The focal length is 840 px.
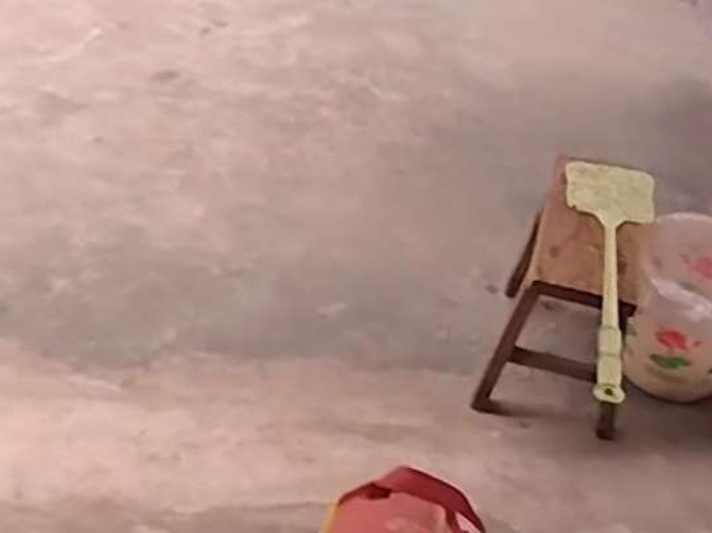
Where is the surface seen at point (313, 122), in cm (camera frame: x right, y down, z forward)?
(-9.9, -33.3, 195.5)

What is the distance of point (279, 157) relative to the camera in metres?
1.845

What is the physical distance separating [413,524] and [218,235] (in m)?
0.917

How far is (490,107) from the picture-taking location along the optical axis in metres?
2.075

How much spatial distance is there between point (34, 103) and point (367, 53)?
2.674 ft

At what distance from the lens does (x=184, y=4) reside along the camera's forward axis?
2.456 meters

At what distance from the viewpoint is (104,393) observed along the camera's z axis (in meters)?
1.346

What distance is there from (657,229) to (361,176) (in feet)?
2.034

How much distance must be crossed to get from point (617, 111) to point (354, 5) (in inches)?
34.46

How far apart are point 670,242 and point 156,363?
85.3 centimetres

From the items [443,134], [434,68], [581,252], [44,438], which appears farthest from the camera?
[434,68]

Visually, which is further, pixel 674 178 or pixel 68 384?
pixel 674 178

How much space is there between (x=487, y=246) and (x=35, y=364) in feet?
2.812

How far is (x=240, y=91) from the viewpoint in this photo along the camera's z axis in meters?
2.092

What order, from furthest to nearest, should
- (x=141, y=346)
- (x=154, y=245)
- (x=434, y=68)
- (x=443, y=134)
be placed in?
(x=434, y=68) → (x=443, y=134) → (x=154, y=245) → (x=141, y=346)

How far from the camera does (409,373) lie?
1.378m

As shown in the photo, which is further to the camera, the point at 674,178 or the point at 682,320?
the point at 674,178

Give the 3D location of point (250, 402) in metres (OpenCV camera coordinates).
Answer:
(-0.166, 0.215, 1.337)

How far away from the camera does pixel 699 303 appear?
3.734ft

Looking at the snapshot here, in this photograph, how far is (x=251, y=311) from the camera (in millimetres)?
1494

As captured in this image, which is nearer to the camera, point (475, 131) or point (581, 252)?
point (581, 252)

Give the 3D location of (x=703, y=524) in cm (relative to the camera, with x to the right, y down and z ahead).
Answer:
(48.2, 35.8, 116.0)

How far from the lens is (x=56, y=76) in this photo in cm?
207.3
